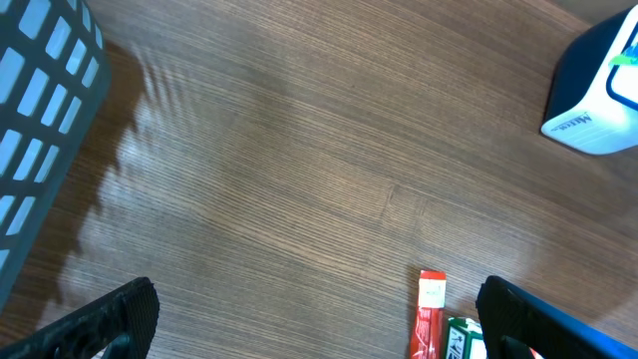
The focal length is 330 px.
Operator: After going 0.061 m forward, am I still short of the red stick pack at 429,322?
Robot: Yes
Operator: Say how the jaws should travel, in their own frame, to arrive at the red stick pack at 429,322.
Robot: 102 mm right, 178 mm down, 140 mm forward
